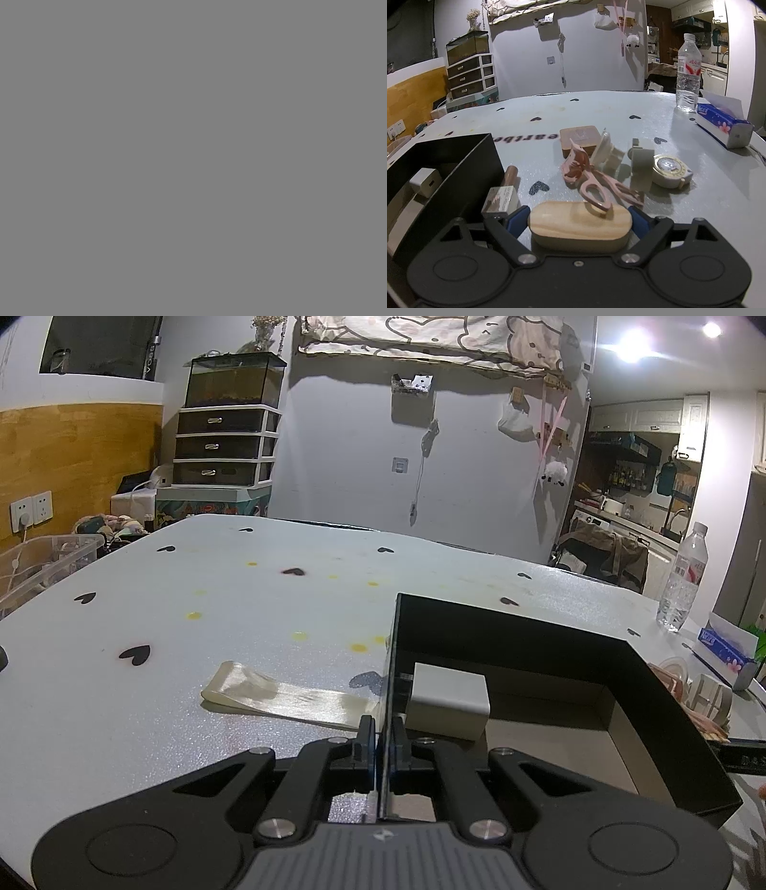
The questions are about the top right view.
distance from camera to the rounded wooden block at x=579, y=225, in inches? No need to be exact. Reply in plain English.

I'd estimate 5 inches.

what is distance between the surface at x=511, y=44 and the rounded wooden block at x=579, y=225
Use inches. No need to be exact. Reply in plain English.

About 56 inches apart.

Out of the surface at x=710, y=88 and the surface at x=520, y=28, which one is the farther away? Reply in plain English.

It would be the surface at x=710, y=88.

